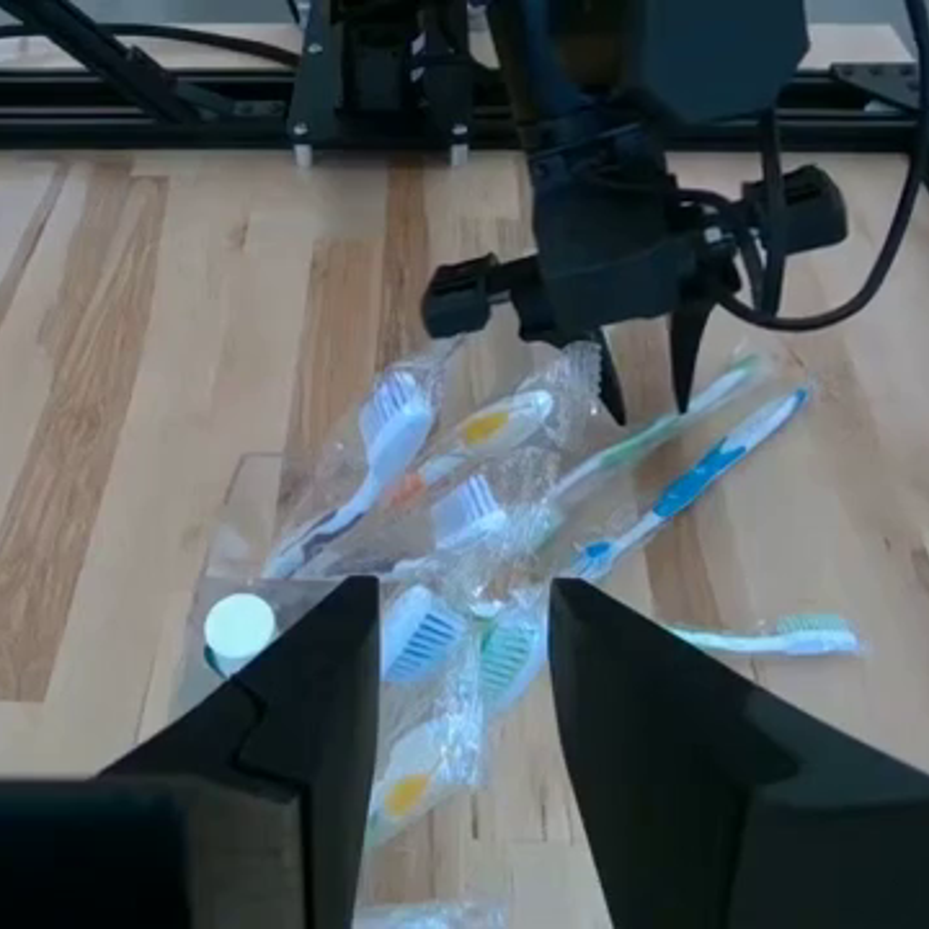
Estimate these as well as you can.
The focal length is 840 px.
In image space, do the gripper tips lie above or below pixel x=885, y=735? above
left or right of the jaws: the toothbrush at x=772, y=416 right
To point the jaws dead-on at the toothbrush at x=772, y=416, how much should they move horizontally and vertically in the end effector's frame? right 18.6 centimetres, down 7.0 centimetres
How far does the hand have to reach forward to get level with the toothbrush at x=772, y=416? 31.2 centimetres
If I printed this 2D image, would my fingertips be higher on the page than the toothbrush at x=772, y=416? no
